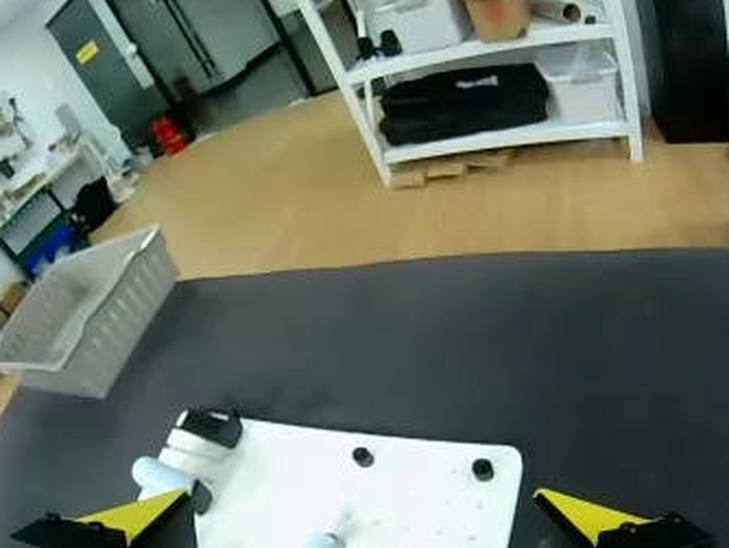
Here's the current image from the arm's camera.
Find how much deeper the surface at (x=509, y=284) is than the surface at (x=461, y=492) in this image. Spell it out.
Twelve centimetres.
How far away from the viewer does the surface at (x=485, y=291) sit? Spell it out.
Thirty-seven centimetres.
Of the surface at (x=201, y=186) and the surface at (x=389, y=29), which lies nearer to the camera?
The surface at (x=389, y=29).
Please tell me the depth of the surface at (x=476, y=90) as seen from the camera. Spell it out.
One hundred eighty-four centimetres.
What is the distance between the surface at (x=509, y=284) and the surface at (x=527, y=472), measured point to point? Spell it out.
Sixteen centimetres.
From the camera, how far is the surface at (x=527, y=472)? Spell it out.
Twenty-four centimetres.
